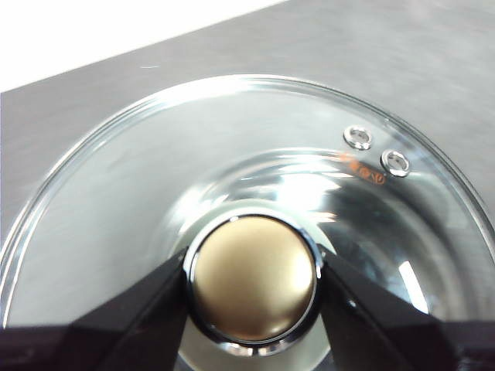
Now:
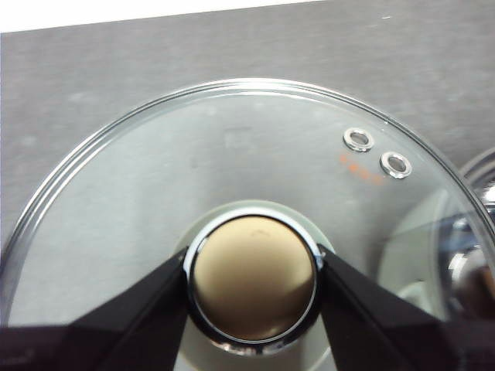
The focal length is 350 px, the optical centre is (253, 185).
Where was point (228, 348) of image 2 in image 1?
moved
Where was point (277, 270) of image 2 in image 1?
moved
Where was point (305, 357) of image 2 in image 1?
moved
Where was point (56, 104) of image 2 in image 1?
out of view
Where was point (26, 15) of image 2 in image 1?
out of view
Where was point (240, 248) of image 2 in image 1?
moved
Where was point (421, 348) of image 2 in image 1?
on the gripper
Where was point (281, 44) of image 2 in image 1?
[73, 113]
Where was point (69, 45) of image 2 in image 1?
out of view
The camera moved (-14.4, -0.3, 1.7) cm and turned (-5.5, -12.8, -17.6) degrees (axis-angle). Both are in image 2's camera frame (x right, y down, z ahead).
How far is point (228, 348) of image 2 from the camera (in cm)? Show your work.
Match in image 1: it moved, so can't triangulate
Estimated depth ≈ 10.2 cm
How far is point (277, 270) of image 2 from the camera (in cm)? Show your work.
Match in image 1: it moved, so can't triangulate
Estimated depth ≈ 10.5 cm
